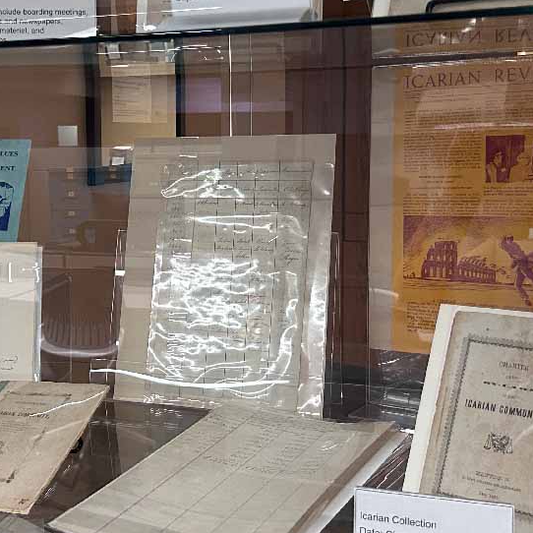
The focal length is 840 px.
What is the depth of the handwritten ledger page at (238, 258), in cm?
106.6
